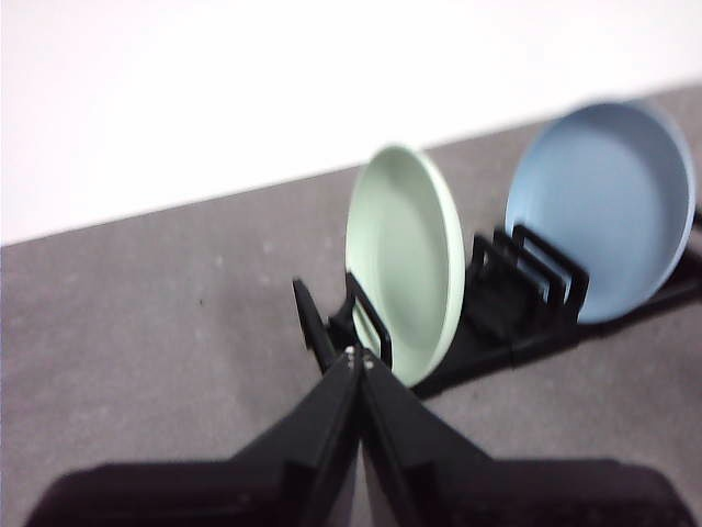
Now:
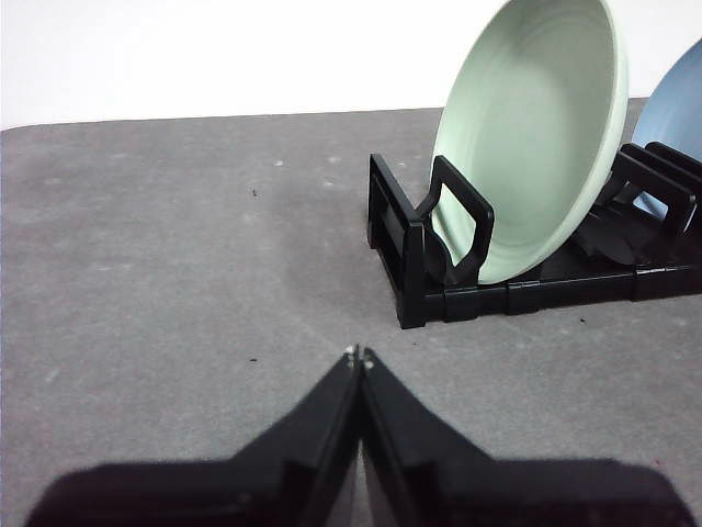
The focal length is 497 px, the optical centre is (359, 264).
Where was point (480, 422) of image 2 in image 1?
hidden
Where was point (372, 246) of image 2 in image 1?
[307, 348]
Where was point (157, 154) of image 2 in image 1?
[107, 270]
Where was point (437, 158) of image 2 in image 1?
[347, 274]
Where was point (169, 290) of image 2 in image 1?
[143, 429]
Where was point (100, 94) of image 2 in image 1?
[41, 212]
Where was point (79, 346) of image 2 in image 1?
hidden
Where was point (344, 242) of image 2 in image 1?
[284, 346]
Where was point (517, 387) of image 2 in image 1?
hidden
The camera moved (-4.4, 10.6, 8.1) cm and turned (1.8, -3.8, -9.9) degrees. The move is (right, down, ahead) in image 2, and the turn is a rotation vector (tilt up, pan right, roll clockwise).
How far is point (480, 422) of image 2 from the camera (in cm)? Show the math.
Same point in image 1: hidden, so can't triangulate
Depth ≈ 26.2 cm
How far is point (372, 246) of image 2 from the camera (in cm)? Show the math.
Same point in image 1: (307, 348)
Lens distortion: small
Without the rotation = (307, 348) rotated by (-1.8, 3.8, 9.9) degrees = (325, 356)
Disparity in y = 356 − 246 = 110 px
Pixels from centre = 356 − 264 = 92 px
Depth = (focal length × move down − pixels from centre × move ahead) / disparity = (497 × 10.6 − 92 × 8.1) / 110 = (5268.2 − 745.2) / 110 = 4523 / 110 = 41.1 cm
